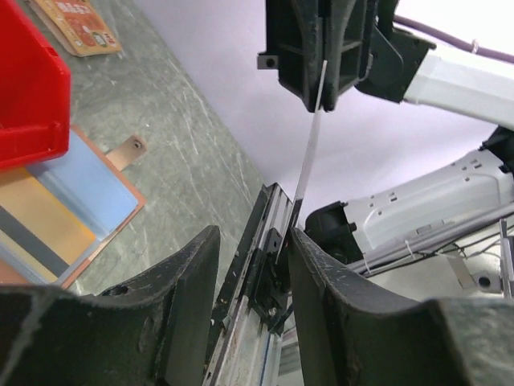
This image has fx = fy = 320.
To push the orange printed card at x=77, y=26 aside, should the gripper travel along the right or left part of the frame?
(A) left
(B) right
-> (A) left
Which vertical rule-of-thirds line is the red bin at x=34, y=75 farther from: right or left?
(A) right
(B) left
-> (A) right
